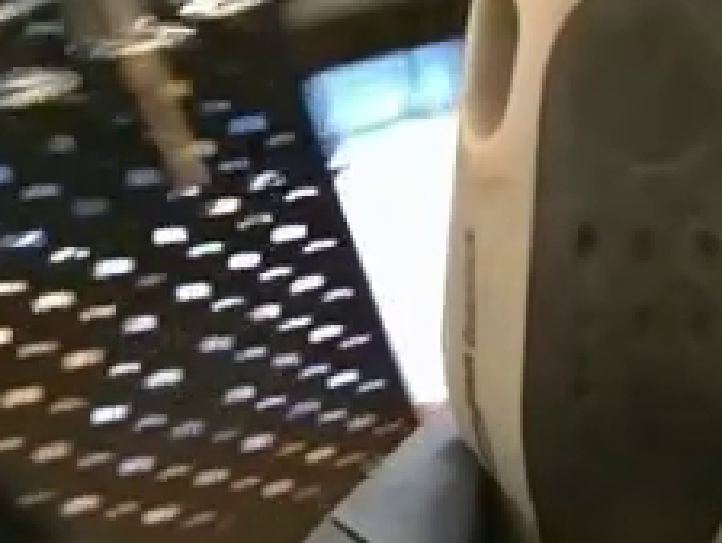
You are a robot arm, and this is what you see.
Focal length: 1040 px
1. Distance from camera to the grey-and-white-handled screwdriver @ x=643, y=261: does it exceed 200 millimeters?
No.
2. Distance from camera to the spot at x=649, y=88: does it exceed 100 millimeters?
No.
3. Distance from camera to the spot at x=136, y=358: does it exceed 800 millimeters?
No.
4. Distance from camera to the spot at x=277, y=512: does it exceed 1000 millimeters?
No.
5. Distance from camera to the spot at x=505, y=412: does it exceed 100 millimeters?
No.
